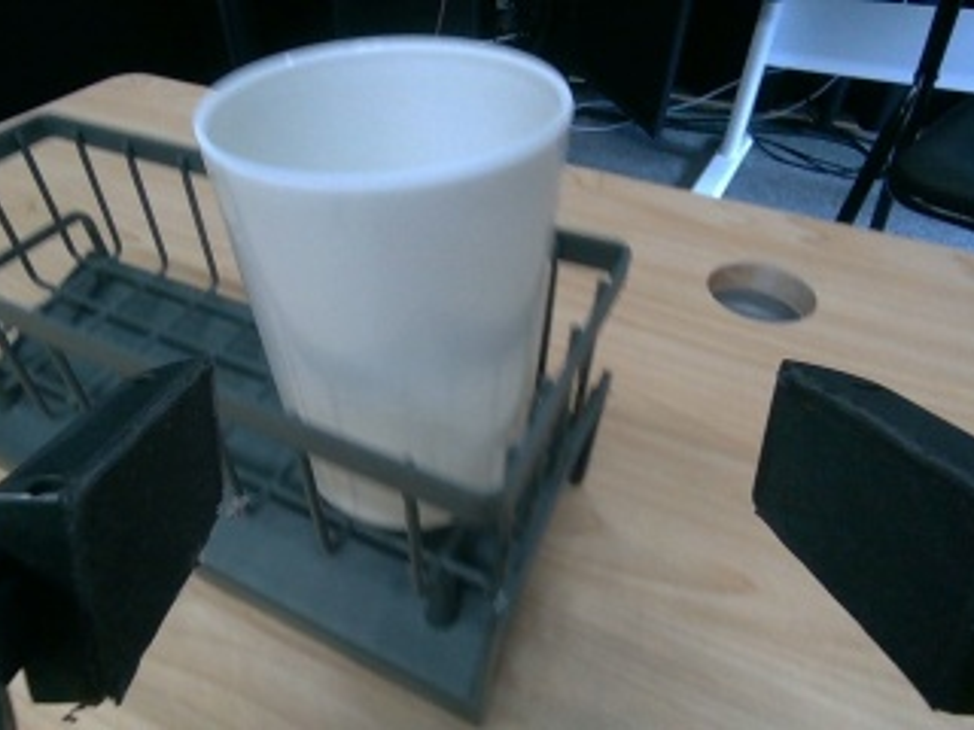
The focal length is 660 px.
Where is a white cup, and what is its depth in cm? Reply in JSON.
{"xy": [385, 141], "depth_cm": 16.9}
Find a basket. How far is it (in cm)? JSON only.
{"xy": [92, 281], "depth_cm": 27.6}
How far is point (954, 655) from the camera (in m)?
0.064
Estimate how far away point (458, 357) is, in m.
0.135
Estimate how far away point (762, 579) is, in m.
0.213
